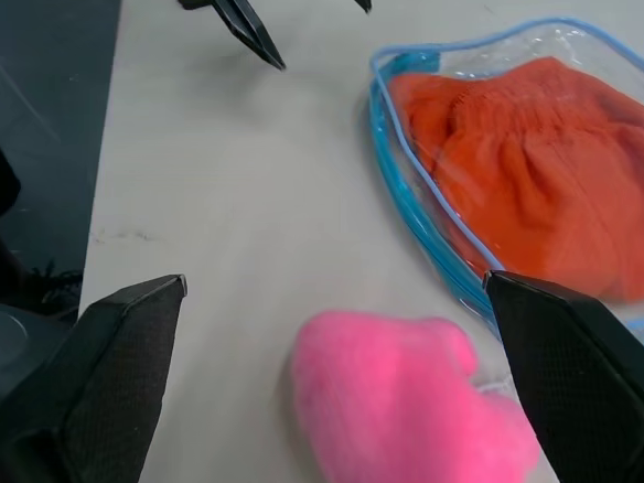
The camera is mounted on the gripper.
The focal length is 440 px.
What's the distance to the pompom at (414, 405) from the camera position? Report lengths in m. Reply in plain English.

It's 0.142 m away.

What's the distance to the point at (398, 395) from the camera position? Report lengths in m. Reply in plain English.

It's 0.145 m away.

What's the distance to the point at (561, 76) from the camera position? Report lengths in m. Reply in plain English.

It's 0.301 m away.

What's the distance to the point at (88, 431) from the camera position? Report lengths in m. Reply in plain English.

It's 0.057 m away.

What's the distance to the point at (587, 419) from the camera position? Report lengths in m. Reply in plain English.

It's 0.068 m away.

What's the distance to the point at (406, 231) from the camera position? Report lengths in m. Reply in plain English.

It's 0.249 m away.

